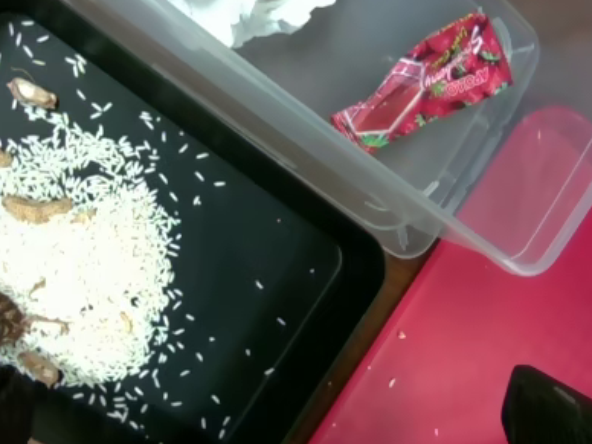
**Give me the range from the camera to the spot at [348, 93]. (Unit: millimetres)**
320

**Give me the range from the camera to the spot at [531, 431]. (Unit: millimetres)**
88

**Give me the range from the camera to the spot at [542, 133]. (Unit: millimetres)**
311

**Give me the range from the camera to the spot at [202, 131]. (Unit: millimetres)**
282

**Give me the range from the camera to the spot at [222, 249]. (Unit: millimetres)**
302

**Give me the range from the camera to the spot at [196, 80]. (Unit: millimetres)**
280

